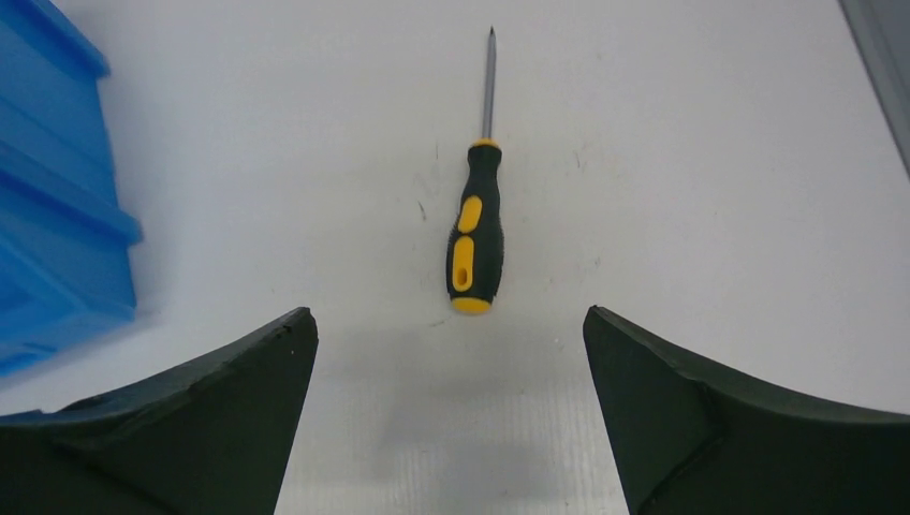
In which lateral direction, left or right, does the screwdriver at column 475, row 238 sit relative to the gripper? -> Right
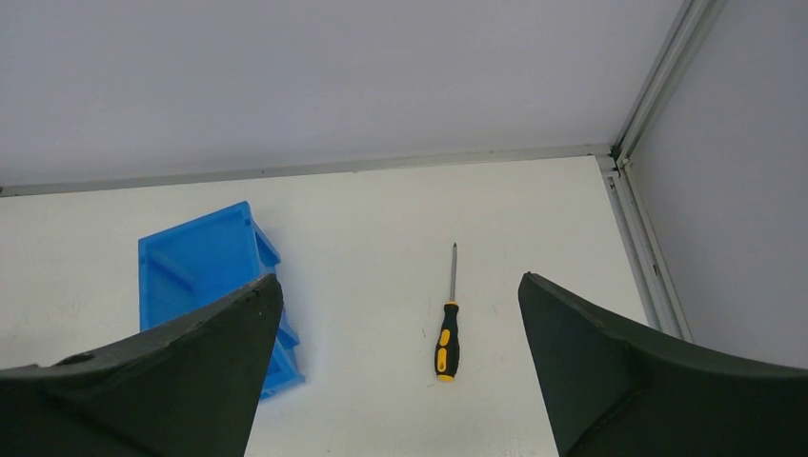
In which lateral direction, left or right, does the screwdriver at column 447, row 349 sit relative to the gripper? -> Right
